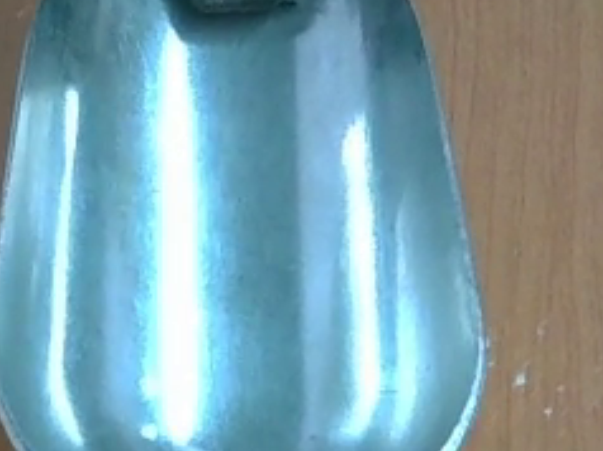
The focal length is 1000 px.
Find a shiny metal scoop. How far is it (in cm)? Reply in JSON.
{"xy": [234, 340], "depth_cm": 13.7}
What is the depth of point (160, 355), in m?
0.135
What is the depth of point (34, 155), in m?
0.149
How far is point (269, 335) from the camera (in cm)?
13.7
